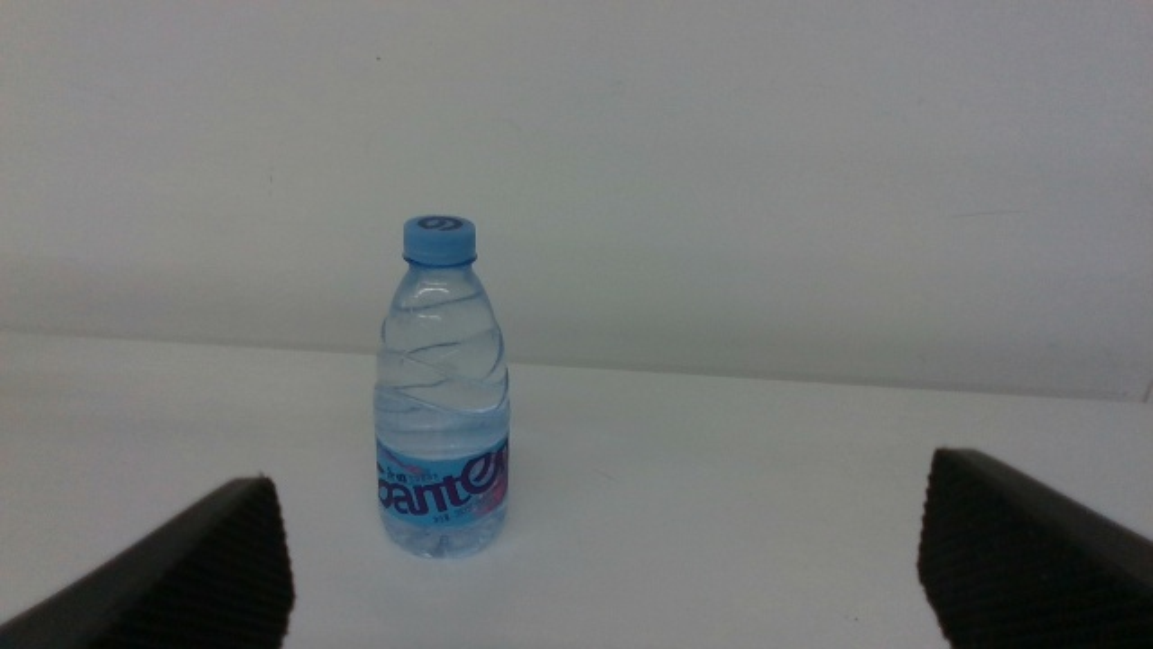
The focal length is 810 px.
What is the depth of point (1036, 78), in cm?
56.0
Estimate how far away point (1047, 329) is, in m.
0.64
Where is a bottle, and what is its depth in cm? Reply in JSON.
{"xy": [442, 372], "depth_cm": 36.2}
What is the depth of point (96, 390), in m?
0.51
